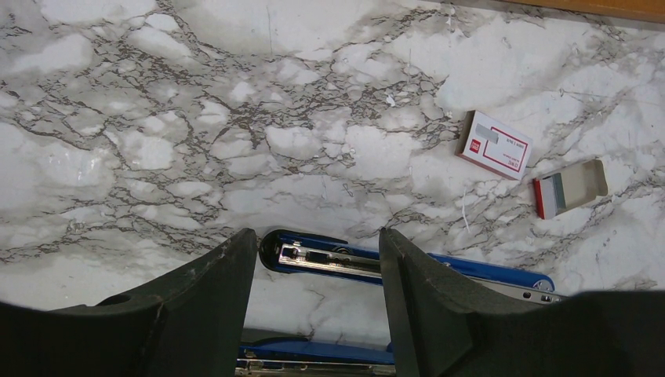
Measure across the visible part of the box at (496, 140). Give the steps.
Real span ≈ 4.1 cm
Edges: (484, 168), (504, 125)
Apparent span = √((504 - 484)² + (168 - 125)²) = 47 px
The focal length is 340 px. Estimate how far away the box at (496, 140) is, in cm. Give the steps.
Distance from the camera = focal length · real span / apparent span = 340 · 4.1 / 47 = 29.7 cm
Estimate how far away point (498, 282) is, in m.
0.28
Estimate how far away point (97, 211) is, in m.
0.20
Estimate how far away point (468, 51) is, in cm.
28.5
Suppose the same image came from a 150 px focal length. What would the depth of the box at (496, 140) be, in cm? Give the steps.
Distance from the camera = focal length · real span / apparent span = 150 · 4.1 / 47 = 13.1 cm
